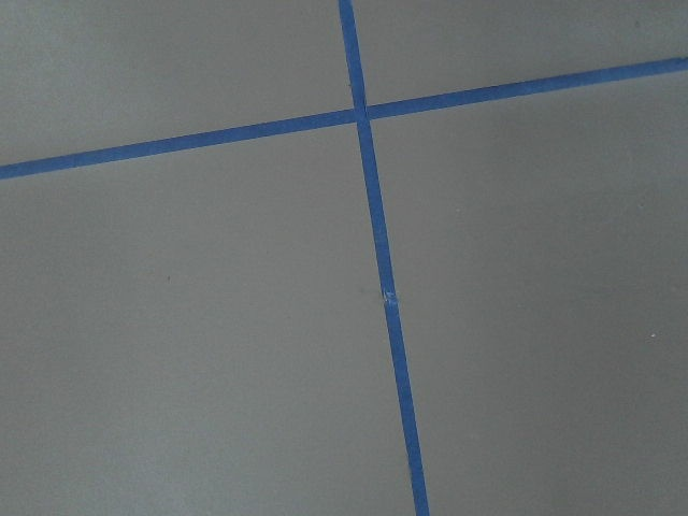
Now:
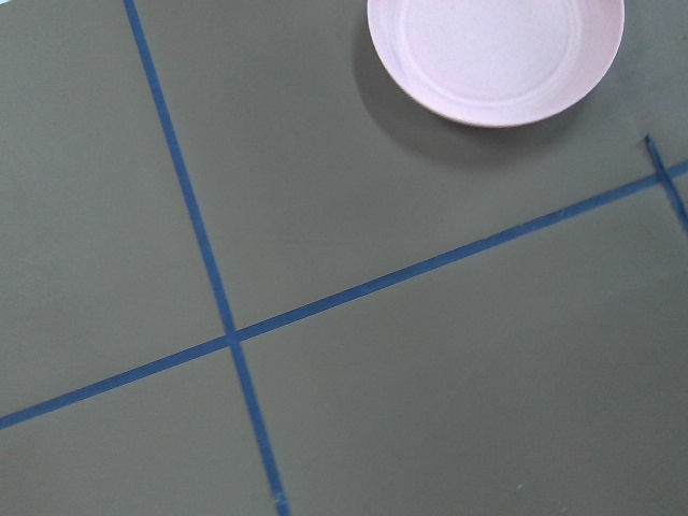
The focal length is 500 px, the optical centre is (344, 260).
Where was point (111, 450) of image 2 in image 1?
[205, 212]
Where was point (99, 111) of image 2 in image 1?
out of view
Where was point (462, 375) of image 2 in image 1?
[615, 209]
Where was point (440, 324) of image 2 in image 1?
[605, 146]
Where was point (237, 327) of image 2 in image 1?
[368, 102]
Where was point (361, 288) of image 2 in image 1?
[524, 86]
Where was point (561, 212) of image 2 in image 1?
out of view
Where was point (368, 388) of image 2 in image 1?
[505, 201]
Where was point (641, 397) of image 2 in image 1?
out of view
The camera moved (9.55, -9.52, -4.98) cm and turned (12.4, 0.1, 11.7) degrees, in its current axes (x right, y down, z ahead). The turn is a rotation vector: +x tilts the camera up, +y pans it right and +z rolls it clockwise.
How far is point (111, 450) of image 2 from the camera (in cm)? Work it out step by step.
Match in image 1: (205, 212)
Lens distortion: small
With the camera's turn undone = (205, 212) rotated by (-12.4, -0.1, -11.7) degrees = (207, 350)
Disparity in y = 350 - 450 = -100 px
Pixels from centre = 350 - 260 = 90 px
Depth = (focal length × move down - pixels from centre × move ahead) / disparity = (500 × (-9.52) - 90 × (-4.98)) / (-100) = (-4760 - (-448.2)) / (-100) = -4311.8 / (-100) = 43.1 cm
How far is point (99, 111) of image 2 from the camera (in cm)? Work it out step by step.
Match in image 1: out of view, so can't triangulate
Depth by eye ≈ 47.7 cm
